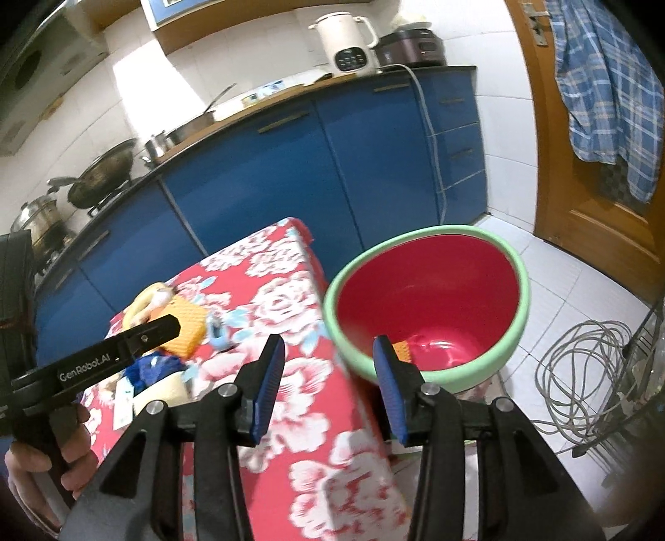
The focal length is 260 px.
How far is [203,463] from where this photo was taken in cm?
4.5

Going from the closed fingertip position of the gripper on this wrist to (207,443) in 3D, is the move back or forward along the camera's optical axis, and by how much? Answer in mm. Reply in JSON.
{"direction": "back", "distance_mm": 78}

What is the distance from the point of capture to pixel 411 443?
0.210ft

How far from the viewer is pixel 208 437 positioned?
2.10 inches

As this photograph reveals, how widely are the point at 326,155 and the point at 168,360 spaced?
65.7cm

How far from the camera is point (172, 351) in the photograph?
0.285 m

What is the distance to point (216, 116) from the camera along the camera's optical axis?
0.864m

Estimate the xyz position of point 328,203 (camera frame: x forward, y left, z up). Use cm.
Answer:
(76.7, 0.9, 22.2)

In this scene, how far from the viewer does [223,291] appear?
0.391 meters

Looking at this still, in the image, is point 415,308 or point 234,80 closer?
point 415,308

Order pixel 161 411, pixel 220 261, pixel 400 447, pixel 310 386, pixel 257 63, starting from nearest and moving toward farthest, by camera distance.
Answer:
pixel 161 411 < pixel 310 386 < pixel 400 447 < pixel 220 261 < pixel 257 63

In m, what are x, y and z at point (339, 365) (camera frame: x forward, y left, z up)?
(0.225, -0.008, -0.082)

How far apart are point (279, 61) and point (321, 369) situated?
4.154 feet

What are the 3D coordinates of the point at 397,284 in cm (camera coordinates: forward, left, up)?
(40.6, -10.8, -1.4)

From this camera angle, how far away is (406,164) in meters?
0.813

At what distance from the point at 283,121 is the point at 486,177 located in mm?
1001

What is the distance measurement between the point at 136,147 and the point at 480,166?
5.162ft

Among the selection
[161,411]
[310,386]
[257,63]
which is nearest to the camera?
[161,411]

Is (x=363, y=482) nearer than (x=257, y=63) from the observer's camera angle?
Yes

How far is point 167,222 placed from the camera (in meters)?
0.584

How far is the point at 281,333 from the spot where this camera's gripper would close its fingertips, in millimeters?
161

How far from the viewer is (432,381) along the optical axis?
19.3 cm

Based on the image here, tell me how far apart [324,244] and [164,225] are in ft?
1.645

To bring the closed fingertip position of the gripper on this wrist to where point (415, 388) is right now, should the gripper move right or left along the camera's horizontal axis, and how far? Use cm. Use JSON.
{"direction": "right", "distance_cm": 2.8}

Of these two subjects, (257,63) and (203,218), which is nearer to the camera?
(203,218)

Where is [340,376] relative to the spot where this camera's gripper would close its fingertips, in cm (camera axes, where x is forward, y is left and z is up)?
(8.4, -0.7, -5.2)

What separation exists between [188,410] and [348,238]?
2.681ft
